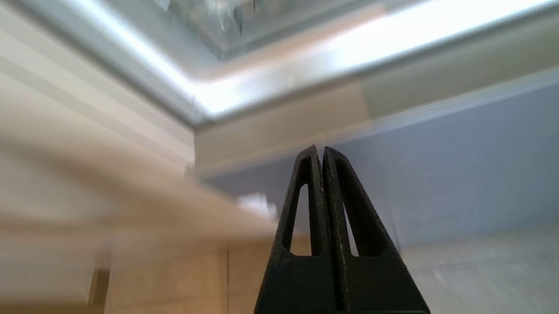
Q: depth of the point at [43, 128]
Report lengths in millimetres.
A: 414
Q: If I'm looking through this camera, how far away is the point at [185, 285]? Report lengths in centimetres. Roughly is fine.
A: 122
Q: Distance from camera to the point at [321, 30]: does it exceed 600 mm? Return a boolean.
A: false
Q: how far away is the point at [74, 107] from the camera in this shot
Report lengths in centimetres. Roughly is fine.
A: 38
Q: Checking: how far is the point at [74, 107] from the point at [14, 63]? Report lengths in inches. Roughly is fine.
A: 3
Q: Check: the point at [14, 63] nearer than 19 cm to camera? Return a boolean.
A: false
